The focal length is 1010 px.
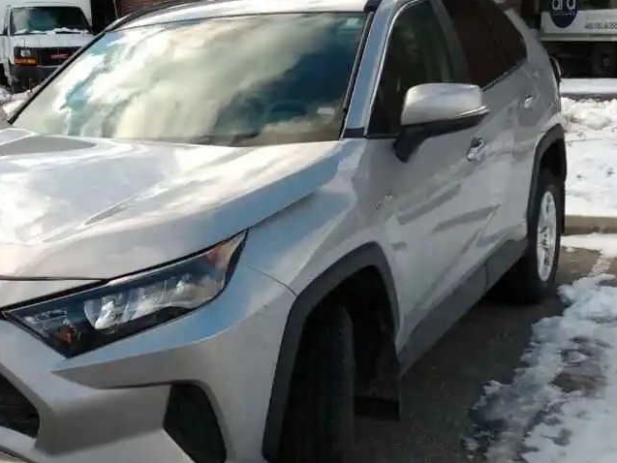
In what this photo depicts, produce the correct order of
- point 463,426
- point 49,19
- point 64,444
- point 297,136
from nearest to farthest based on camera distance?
point 64,444 < point 297,136 < point 463,426 < point 49,19

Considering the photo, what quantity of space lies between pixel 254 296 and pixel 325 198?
554 mm

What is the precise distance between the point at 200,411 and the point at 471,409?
6.91 feet

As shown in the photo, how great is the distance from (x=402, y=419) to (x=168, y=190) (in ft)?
6.08

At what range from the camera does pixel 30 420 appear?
2546mm

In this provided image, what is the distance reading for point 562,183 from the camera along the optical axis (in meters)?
6.44

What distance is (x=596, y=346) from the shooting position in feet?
17.2

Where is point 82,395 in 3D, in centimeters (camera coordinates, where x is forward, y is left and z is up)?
(252, 57, -42)

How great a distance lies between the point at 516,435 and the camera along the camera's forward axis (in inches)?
165

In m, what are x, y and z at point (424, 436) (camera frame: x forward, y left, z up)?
(4.24, -0.48, -0.86)

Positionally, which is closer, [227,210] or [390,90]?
[227,210]

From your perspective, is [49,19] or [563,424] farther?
[49,19]

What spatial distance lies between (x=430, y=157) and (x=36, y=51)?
820 inches

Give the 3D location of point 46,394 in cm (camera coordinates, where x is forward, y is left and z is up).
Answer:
(249, 66, -41)

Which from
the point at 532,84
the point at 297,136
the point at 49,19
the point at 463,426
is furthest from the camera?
the point at 49,19

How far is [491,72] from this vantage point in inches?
204

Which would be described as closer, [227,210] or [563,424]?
[227,210]

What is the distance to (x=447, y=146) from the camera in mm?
4174

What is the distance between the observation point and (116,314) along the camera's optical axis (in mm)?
2611

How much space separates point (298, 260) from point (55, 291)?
74cm

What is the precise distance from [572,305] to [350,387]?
10.4ft

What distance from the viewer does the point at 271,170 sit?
3.18 meters

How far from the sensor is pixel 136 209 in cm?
287
